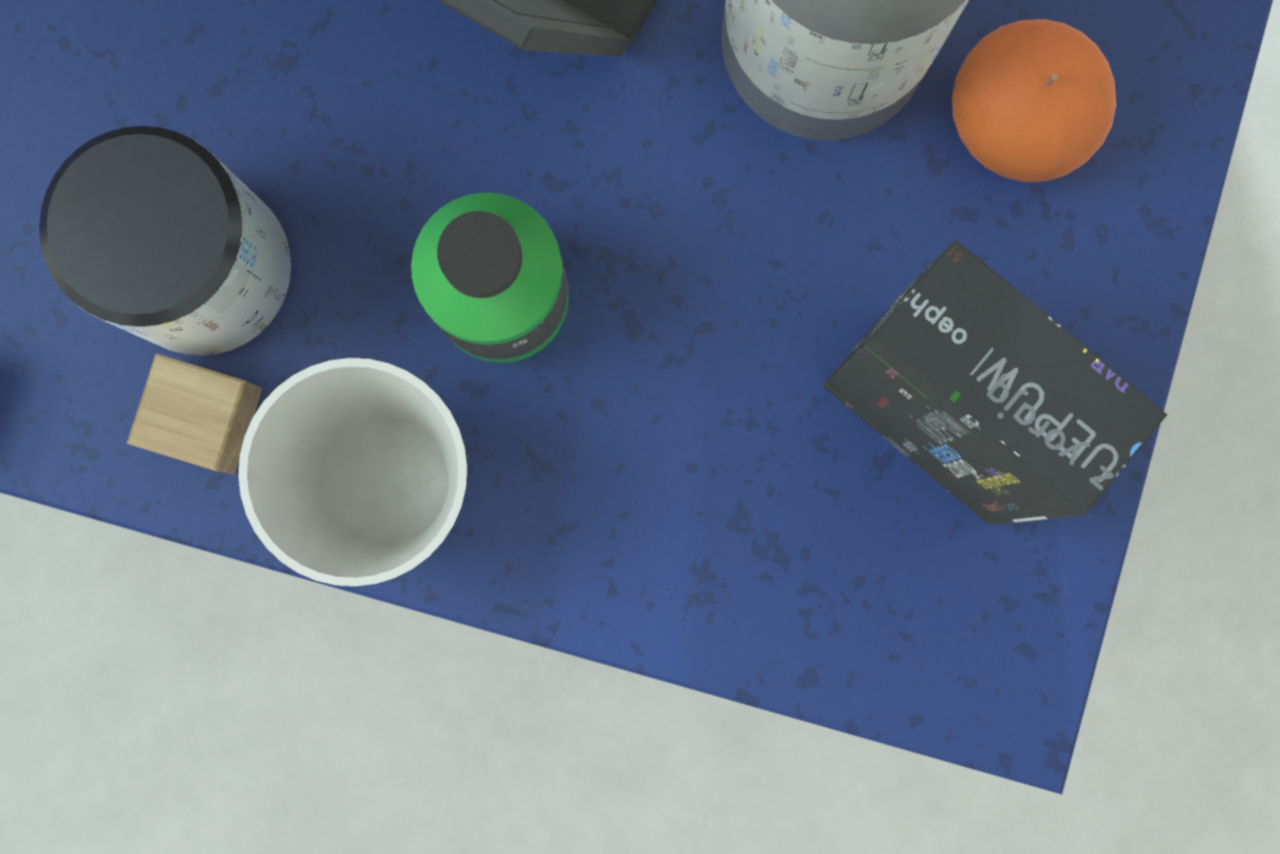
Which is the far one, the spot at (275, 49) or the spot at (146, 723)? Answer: spot at (146, 723)
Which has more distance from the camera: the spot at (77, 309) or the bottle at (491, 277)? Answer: spot at (77, 309)
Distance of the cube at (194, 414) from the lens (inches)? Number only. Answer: 31
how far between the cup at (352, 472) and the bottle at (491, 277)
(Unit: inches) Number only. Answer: 6
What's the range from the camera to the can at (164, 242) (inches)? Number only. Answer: 28
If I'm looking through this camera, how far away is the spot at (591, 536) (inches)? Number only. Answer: 32
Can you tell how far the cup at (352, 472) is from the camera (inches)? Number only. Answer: 32
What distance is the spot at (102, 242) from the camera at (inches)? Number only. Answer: 28
